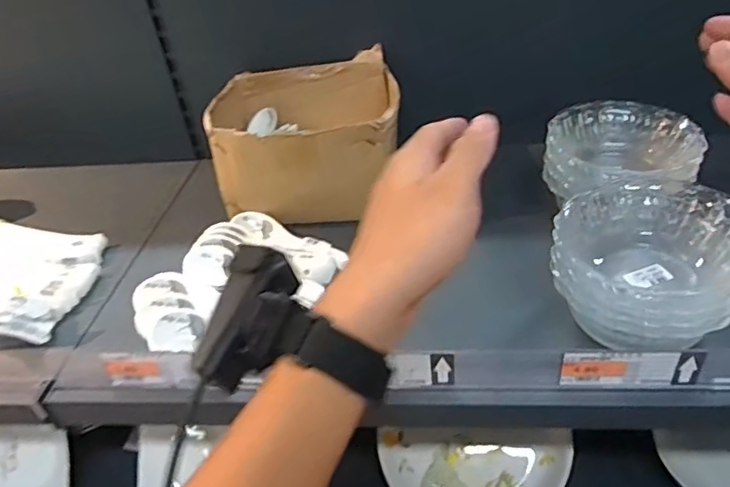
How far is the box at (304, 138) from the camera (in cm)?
65.2
